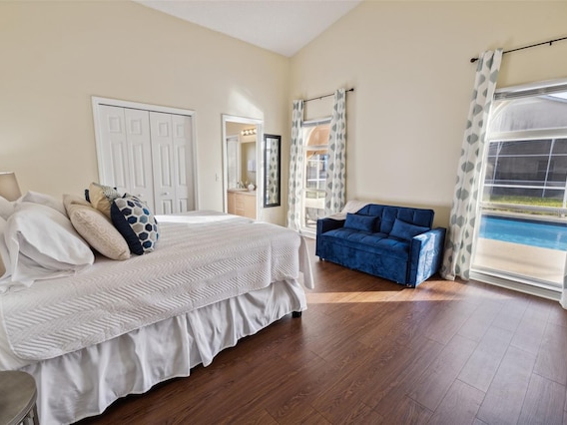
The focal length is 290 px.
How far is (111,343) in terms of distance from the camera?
1522mm

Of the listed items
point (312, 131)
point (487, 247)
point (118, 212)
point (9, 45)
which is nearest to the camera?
point (118, 212)

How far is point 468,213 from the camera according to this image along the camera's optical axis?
3.35 meters

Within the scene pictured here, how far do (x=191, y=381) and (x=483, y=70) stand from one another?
396cm

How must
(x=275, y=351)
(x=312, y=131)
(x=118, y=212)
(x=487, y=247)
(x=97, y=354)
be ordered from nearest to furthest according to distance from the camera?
(x=97, y=354), (x=118, y=212), (x=275, y=351), (x=487, y=247), (x=312, y=131)

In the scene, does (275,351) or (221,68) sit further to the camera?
(221,68)

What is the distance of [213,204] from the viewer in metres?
4.65

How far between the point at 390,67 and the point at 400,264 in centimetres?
267

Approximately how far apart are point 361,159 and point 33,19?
4.30 m

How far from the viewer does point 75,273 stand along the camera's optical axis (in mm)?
1445

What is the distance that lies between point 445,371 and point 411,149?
2798 mm

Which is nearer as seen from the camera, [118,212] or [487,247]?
[118,212]

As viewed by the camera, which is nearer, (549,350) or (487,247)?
(549,350)

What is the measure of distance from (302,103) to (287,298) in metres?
3.86

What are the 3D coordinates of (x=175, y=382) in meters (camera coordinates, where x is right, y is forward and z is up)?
(-0.69, 1.77, -1.07)

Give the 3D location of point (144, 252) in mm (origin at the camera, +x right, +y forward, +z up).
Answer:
(-897, 1797, -260)

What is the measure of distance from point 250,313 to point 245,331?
134 millimetres

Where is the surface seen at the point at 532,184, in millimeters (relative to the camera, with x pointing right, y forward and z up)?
(2610, 3152, 298)

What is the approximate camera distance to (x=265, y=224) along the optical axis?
2.66 meters

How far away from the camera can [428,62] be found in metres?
3.64

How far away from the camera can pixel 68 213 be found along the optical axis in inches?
70.0

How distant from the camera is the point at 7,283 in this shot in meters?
1.26

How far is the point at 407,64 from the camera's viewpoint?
3828mm
